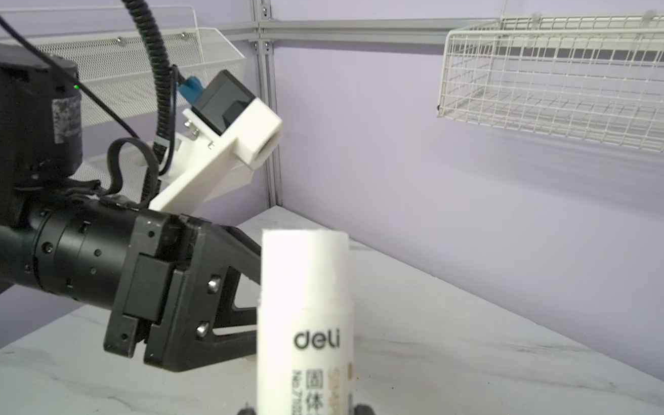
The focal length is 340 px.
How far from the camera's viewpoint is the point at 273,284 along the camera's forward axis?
7.8cm

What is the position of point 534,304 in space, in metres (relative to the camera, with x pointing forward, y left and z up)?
(0.584, -0.331, -0.152)

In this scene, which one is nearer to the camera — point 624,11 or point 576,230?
point 624,11

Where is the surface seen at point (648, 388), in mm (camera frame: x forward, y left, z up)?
(472, -413, -224)

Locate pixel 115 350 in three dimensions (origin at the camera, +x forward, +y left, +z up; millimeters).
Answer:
(143, 99, -61)

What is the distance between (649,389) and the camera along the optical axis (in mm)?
470

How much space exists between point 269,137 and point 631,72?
44.4 centimetres

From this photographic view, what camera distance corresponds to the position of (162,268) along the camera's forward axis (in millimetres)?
149

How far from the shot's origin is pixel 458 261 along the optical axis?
0.65m

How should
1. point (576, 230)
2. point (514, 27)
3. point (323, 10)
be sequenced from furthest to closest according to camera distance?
1. point (323, 10)
2. point (576, 230)
3. point (514, 27)

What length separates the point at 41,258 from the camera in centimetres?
16.2

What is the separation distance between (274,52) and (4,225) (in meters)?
0.73

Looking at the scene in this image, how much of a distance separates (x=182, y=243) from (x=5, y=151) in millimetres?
87

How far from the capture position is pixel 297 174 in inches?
34.31

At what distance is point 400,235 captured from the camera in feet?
2.36

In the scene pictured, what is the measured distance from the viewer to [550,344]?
0.53 meters

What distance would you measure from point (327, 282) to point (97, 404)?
52.0 cm

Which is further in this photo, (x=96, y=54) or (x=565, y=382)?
(x=96, y=54)

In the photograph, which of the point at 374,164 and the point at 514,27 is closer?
the point at 514,27

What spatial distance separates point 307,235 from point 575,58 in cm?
50.0

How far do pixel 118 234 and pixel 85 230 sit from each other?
1.6cm

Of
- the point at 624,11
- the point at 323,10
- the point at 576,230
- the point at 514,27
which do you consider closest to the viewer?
the point at 624,11

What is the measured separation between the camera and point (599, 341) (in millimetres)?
537
